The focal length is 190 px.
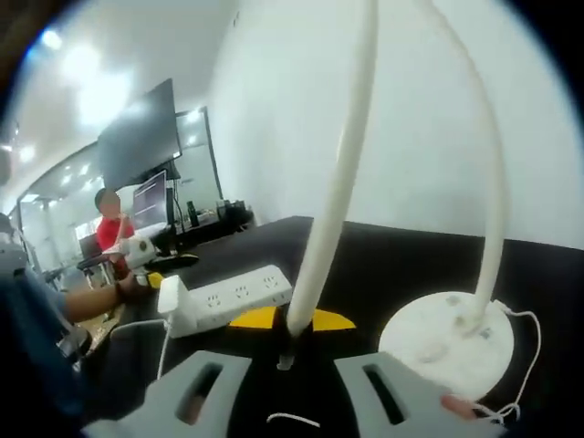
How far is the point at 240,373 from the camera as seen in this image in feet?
0.158

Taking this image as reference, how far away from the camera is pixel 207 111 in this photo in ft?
7.614

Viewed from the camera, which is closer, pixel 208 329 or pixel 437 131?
pixel 208 329

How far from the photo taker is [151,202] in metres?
0.702

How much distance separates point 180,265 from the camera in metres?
0.380

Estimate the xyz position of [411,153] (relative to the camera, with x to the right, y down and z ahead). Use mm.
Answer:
(273, -156, 369)

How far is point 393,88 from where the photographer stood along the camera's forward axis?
332 millimetres

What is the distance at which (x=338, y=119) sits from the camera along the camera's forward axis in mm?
520

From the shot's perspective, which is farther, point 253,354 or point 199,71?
point 199,71

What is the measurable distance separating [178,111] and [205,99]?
0.451 meters

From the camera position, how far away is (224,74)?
129.1 centimetres

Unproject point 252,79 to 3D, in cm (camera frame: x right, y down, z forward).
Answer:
(-24.1, -83.8, 90.6)

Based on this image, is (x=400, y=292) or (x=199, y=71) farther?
(x=199, y=71)

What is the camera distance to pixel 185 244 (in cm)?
127.7

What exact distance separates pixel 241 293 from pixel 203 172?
2670mm

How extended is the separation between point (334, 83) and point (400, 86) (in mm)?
229

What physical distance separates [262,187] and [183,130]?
2118 millimetres

